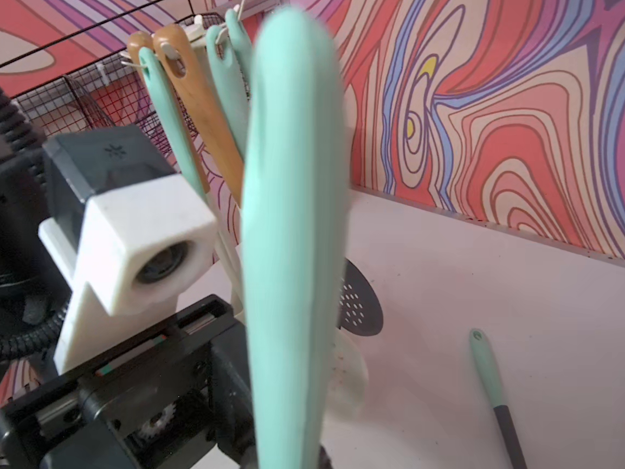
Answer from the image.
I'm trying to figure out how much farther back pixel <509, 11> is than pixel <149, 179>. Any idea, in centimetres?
41.9 cm
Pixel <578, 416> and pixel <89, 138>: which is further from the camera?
Pixel <578, 416>
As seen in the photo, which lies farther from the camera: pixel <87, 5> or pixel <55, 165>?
Pixel <87, 5>
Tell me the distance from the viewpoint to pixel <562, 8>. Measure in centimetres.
49.2 cm
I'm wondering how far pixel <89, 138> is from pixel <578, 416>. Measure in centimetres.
50.8 cm
